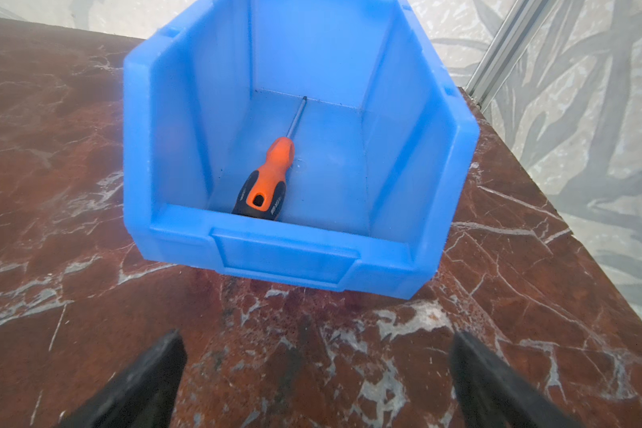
I need to line up with the screwdriver. How far sideways?
(A) 31 millimetres left
(B) 31 millimetres right
=> (A)
What two moves in the plane normal to the approach direction would put the TCP in line with the blue bin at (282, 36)?
(A) 29 millimetres right / 93 millimetres up
(B) 29 millimetres left / 93 millimetres down
(C) 29 millimetres left / 93 millimetres up
(D) 29 millimetres right / 93 millimetres down
=> (C)
What distance separates the blue bin from the camera?
(A) 575 millimetres
(B) 275 millimetres
=> (B)
how much further does the gripper need to advance to be level with the screwdriver
(A) 49 millimetres
(B) 24 millimetres
(C) 198 millimetres
(D) 98 millimetres
=> (D)
